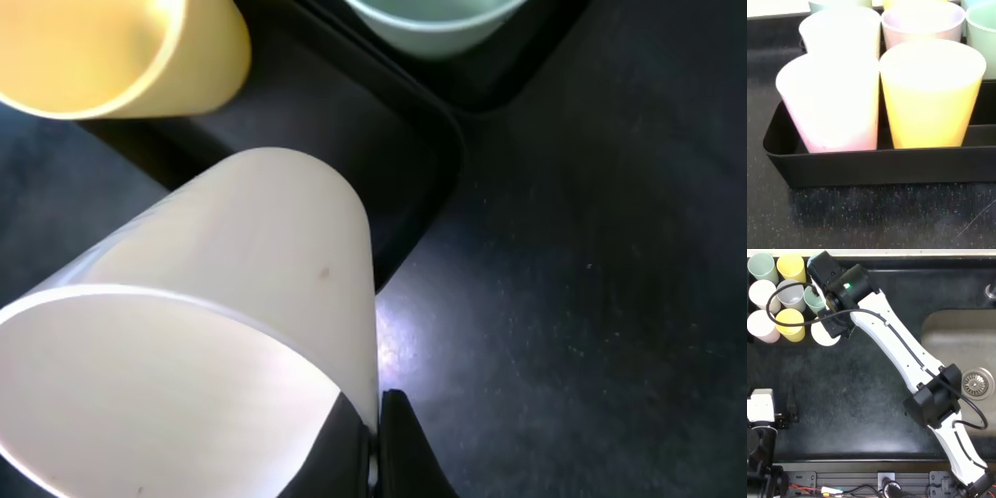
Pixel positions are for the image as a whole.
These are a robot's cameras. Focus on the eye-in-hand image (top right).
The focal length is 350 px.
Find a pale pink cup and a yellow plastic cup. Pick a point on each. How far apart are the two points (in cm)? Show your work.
Pale pink cup: at (827, 105), depth ≈ 23.8 cm
Yellow plastic cup: at (931, 94), depth ≈ 23.4 cm
Difference across the image ≈ 7.1 cm
Depth difference = 23.8 - 23.4 = 0.4 cm
Distance = √(difference across the image² + depth difference²) = √(7.1² + 0.4²) = 7.1 cm
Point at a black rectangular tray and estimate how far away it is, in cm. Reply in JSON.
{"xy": [937, 167], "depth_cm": 26.7}
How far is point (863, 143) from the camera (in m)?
0.273
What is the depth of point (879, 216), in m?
0.270
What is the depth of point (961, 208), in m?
0.268
